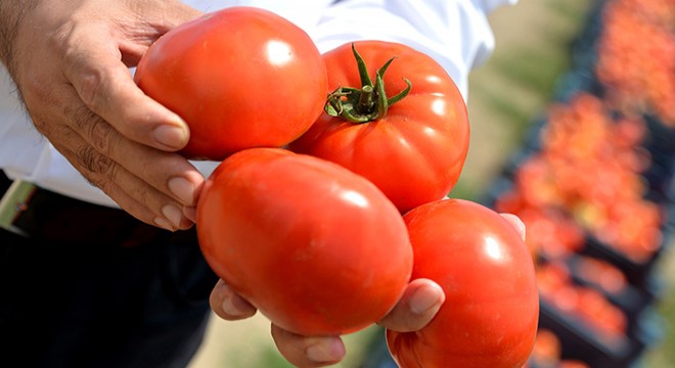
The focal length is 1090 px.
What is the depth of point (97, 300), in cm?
77.1
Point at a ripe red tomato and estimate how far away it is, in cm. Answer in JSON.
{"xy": [305, 240], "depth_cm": 47.4}
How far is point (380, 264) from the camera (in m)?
0.479
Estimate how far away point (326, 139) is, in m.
0.543
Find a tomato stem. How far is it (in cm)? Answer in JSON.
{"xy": [364, 96], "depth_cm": 56.1}
